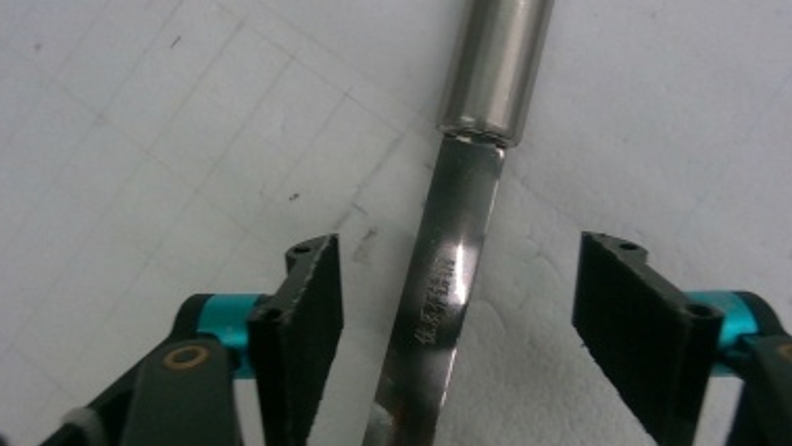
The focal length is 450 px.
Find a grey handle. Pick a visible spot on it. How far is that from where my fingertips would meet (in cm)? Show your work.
Where the fingertips would meet: pixel (448, 275), depth ≈ 11.2 cm
Grey handle: pixel (488, 92), depth ≈ 11.0 cm
Ahead = object depth − fingertip depth = 11.0 − 11.2 = -0.2 cm
Right of the fingertips ≈ 1.0 cm
Down from the fingertips ≈ -4.4 cm
Straight-line distance = √(ahead² + right² + down²) = √((-0.2)² + 1.0² + (-4.4)²) = 4.5 cm
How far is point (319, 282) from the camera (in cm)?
8.3
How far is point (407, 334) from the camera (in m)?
0.11
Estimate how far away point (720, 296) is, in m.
0.08
